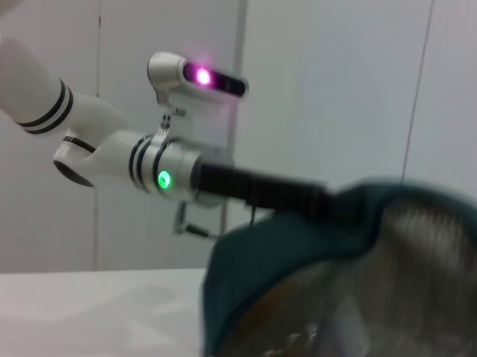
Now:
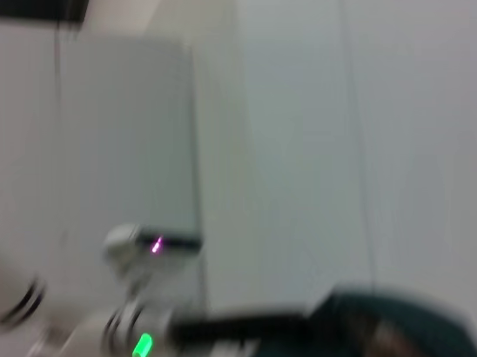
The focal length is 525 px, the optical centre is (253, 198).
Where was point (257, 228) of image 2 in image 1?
[300, 50]
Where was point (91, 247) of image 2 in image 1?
[127, 40]
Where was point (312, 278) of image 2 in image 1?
[348, 115]
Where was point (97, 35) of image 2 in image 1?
out of view
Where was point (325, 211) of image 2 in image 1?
[378, 46]
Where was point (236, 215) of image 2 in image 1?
[280, 31]
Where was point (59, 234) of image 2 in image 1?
[95, 22]
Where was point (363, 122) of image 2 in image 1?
out of view
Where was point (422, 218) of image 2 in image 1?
out of view
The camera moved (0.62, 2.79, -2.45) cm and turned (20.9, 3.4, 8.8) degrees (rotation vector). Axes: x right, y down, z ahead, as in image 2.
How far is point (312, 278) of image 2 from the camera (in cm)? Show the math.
Same point in image 1: (348, 115)
Lens distortion: small
Corrected for the turn = (348, 115) rotated by (-20.9, -3.4, -8.8) degrees = (317, 297)
Shift in y = 297 - 278 = 19 px
Pixels from centre = 297 - 198 = 99 px
Depth = (focal length · move down - pixels from centre · move ahead) / shift = (525 · 2.79 - 99 · (-2.45)) / 19 = (1464.75 - (-242.55)) / 19 = 1707.3 / 19 = 89.9 cm
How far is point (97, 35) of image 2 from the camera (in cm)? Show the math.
Same point in image 1: out of view, so can't triangulate
Estimated depth ≈ 135.6 cm
